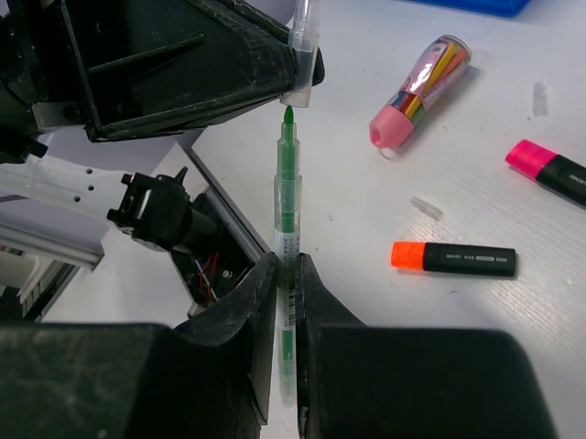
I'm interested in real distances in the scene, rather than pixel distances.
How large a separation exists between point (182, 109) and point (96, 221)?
0.721 meters

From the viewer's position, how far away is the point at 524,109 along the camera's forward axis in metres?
0.340

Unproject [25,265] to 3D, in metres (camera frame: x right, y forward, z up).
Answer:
(-0.734, 0.945, -0.130)

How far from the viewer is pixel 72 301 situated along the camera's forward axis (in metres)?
0.749

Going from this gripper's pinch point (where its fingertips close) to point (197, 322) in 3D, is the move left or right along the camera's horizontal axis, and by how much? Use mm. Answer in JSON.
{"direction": "left", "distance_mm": 17}

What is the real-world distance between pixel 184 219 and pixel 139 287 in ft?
0.747

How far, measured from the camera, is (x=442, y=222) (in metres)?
0.345

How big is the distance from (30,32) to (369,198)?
0.331 m

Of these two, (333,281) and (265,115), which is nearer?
(333,281)

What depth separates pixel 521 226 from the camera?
30.2cm

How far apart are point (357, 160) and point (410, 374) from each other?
0.420 m

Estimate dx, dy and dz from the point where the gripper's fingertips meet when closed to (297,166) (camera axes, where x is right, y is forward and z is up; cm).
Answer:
(0.4, -2.1, 3.7)

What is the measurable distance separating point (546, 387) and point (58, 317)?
0.865 m

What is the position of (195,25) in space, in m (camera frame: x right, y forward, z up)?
(-0.035, 0.117, 0.063)

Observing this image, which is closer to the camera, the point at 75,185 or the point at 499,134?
the point at 499,134

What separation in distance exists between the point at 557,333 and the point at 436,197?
154mm

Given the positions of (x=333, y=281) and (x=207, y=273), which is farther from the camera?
(x=207, y=273)

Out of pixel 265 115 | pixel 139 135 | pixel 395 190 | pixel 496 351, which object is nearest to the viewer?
pixel 496 351

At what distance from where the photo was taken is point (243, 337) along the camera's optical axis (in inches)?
2.62

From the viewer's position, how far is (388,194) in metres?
0.394

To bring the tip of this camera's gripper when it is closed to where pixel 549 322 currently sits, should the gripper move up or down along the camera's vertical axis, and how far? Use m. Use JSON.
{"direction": "down", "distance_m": 0.060}

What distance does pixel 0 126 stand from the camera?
211 mm

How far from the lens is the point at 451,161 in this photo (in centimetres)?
36.4

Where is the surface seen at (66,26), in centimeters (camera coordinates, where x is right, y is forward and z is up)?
(-8.6, 13.0, 7.0)

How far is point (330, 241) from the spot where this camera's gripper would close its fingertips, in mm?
270

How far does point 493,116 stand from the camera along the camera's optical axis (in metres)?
0.356

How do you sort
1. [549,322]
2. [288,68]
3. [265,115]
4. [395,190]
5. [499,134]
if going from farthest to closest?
[265,115]
[395,190]
[499,134]
[549,322]
[288,68]
